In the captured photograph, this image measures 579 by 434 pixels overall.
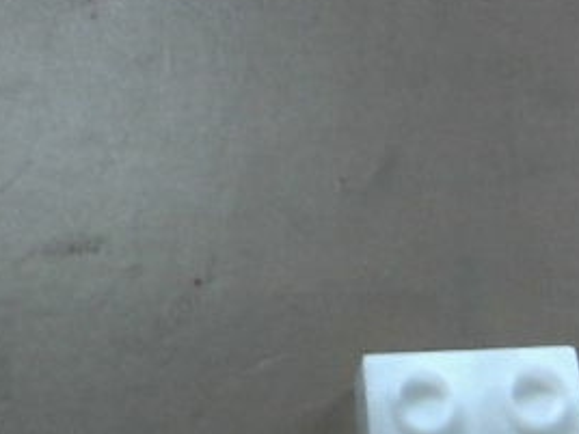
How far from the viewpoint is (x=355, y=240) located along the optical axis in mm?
181

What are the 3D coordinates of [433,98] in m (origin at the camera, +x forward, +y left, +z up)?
(0.192, -0.027, 0.023)

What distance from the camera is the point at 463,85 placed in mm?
194

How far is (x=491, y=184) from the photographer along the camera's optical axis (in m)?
0.186

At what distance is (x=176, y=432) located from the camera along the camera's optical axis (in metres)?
0.167

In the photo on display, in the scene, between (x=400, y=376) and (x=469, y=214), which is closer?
(x=400, y=376)

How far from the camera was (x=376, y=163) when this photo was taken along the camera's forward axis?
0.613ft

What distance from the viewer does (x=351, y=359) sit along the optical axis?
0.173 meters

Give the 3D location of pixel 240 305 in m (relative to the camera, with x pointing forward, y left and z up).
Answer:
(0.176, 0.008, -0.015)

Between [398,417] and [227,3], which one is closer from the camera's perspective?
[398,417]

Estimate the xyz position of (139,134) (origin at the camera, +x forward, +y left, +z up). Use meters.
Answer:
(0.189, 0.028, 0.016)

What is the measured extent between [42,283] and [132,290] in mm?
16

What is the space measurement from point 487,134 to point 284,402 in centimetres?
6.3

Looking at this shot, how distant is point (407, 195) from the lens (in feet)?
0.605

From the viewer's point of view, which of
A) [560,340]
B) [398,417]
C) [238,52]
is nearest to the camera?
[398,417]

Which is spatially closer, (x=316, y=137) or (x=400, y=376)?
(x=400, y=376)

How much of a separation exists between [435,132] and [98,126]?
0.209 ft

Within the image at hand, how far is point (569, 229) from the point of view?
0.598 ft

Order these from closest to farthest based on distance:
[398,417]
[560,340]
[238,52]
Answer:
[398,417]
[560,340]
[238,52]

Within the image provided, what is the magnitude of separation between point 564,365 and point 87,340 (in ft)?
0.255

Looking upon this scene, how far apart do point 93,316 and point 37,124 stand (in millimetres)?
41

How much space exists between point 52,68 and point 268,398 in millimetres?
78

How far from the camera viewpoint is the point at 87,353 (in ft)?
0.565
